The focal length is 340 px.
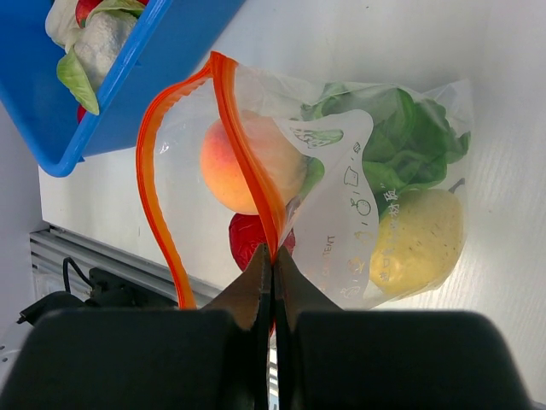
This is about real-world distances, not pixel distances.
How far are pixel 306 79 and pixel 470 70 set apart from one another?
0.15m

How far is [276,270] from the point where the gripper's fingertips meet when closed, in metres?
0.04

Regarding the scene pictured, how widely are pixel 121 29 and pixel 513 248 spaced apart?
43.9cm

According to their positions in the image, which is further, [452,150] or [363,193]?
[452,150]

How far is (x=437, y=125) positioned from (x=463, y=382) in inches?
10.86

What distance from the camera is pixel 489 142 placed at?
292mm

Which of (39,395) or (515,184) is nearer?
(39,395)

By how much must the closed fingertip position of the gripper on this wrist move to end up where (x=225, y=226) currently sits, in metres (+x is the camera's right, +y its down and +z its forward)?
(-0.066, 0.005, 0.299)

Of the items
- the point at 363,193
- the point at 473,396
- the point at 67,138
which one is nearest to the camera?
the point at 473,396

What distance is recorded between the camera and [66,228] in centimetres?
63.6

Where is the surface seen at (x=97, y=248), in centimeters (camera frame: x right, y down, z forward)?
(-32.3, 7.1, 60.0)

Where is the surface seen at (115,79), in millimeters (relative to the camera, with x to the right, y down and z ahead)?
(-157, -126, 323)

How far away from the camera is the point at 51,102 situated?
45.3cm

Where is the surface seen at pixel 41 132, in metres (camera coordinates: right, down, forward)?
(-0.299, -0.096, 0.420)

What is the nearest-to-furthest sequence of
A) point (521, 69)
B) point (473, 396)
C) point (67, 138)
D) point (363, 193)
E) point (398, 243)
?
point (473, 396) < point (363, 193) < point (398, 243) < point (521, 69) < point (67, 138)

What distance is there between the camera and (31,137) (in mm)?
411

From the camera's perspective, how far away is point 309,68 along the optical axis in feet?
1.17

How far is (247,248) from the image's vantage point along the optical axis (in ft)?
0.84

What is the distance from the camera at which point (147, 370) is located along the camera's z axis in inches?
1.21

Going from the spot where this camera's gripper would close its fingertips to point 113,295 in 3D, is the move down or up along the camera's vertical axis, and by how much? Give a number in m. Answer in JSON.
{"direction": "down", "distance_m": 0.120}

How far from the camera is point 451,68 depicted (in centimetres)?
29.5

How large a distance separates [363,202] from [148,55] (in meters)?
0.26

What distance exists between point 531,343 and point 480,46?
27.0cm

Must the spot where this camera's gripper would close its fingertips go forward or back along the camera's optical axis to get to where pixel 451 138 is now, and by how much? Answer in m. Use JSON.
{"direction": "forward", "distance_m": 0.130}

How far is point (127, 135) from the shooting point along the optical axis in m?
0.44

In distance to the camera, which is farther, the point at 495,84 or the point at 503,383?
the point at 495,84

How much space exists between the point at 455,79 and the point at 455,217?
0.437ft
